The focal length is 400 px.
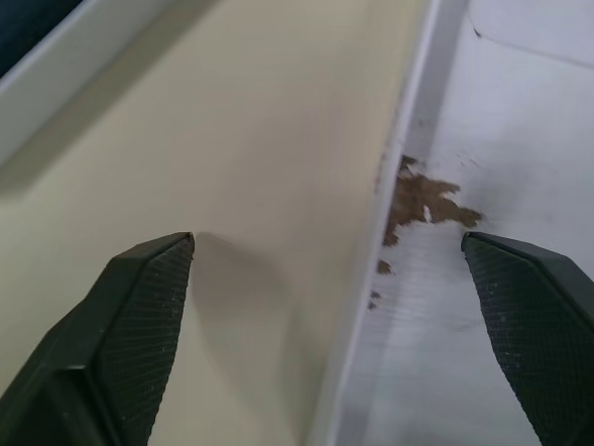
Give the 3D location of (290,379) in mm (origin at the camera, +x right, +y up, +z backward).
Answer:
(-2, -42, -106)

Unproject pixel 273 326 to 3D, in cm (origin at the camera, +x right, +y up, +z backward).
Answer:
(-0.6, -2.7, -10.6)

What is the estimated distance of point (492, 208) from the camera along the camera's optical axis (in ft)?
0.363

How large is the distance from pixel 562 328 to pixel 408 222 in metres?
0.048

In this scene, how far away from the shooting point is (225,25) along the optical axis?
0.371ft

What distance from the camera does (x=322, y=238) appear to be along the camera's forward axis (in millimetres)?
108

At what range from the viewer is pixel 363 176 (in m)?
0.109

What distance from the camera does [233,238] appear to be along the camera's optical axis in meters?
0.106

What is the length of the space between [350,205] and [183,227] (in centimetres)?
4.5

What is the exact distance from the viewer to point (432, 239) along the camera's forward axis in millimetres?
109

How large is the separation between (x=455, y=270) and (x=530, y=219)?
0.027 meters

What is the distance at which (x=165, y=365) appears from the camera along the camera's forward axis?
81 millimetres

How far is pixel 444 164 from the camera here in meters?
0.110

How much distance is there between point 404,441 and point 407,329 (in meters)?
0.029

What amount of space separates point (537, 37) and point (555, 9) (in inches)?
0.44

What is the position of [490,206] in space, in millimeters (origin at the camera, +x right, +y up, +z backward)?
(54, 5, -111)

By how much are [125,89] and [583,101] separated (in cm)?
13.3

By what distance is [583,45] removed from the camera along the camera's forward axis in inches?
4.63
